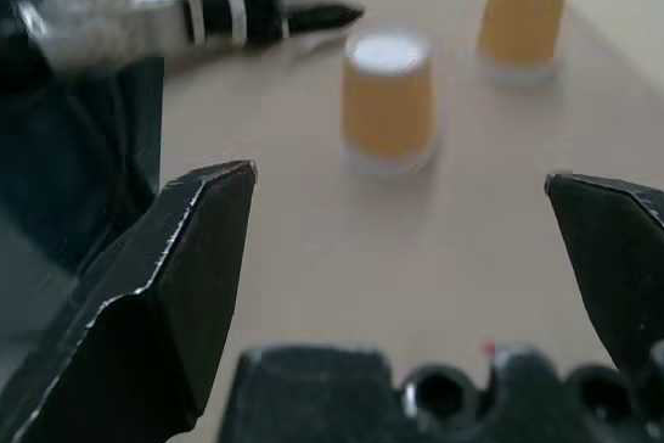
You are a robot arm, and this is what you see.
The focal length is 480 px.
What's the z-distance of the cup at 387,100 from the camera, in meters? 0.316 m
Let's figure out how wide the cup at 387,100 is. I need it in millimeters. 65 mm
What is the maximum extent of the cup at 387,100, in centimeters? 10.4 cm
